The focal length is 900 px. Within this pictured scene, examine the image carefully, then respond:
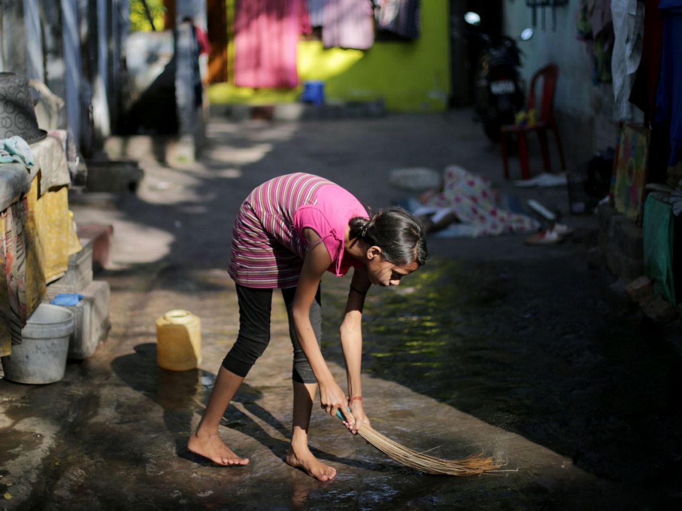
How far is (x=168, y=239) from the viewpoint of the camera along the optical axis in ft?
25.7

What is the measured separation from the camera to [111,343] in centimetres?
511

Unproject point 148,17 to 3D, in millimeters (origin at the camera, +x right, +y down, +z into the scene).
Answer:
(-2680, -3322, 12404)

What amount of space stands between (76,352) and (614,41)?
421cm

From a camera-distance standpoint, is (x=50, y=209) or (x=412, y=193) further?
(x=412, y=193)

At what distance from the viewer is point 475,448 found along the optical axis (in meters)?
3.73

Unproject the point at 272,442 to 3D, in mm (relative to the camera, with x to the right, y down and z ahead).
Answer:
(-299, 814, 3897)

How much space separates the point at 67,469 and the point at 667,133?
13.0 ft

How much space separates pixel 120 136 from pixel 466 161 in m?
4.39

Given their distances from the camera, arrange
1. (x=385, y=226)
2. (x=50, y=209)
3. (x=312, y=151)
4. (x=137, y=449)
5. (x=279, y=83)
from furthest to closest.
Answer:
(x=279, y=83) > (x=312, y=151) > (x=50, y=209) > (x=137, y=449) > (x=385, y=226)

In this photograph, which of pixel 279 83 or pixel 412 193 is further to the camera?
pixel 279 83

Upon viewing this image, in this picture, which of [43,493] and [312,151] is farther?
[312,151]

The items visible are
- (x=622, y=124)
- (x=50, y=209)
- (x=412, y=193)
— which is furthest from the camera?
(x=412, y=193)

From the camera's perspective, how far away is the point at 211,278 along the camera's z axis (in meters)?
6.60

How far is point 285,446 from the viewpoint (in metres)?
3.85

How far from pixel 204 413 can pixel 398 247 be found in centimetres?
120

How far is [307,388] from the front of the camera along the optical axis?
3.52 meters

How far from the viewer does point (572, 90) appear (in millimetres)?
10648

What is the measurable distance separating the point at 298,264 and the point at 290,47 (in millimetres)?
13348

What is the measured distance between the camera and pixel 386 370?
15.3 feet

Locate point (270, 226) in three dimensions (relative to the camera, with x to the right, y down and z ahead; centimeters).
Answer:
(-26, -11, 332)

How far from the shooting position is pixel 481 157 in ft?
38.4

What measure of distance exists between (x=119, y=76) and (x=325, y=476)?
9619 mm
